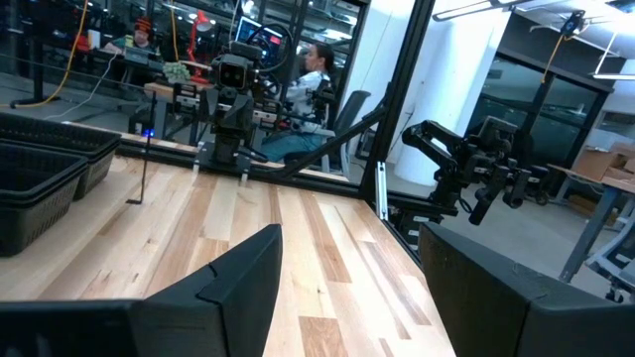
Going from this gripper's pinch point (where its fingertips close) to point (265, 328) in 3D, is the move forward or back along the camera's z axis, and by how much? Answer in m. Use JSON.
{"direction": "back", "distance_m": 0.024}

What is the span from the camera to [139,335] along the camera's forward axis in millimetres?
36

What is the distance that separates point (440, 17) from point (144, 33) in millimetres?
3092

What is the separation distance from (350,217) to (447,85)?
3415mm

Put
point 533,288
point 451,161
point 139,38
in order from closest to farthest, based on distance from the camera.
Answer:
point 533,288, point 451,161, point 139,38

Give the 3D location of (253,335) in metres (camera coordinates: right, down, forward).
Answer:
(-0.016, 0.037, 0.076)

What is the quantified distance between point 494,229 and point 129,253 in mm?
3632

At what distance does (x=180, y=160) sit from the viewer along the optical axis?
2.406ft

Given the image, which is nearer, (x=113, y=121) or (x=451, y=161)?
(x=451, y=161)

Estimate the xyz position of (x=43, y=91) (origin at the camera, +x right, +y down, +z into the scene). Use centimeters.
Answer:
(-273.3, -88.9, 313.1)

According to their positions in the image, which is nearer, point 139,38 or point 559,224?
point 139,38

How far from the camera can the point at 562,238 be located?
3639 mm

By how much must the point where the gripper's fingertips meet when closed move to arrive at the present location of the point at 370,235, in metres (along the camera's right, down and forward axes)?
(0.090, 0.088, 0.534)

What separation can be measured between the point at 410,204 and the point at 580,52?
4.750m

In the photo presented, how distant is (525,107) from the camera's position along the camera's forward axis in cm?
426.0

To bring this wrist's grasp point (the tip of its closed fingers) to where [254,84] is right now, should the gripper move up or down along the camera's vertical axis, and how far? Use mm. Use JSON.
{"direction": "up", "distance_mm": 200}

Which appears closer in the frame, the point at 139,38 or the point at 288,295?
the point at 288,295

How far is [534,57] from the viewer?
4.092 metres

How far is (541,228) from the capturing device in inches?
149.87

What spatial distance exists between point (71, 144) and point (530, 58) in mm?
5006

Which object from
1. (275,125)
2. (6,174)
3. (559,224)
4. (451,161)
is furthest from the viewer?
(559,224)

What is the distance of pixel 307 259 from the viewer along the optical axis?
492 mm

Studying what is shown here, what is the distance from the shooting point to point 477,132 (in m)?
0.837

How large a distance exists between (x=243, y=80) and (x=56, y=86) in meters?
3.639

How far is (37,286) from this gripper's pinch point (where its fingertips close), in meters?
0.285

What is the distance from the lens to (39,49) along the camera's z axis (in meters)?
3.008

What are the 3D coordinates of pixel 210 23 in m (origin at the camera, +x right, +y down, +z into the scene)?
(-1.003, -1.450, 2.917)
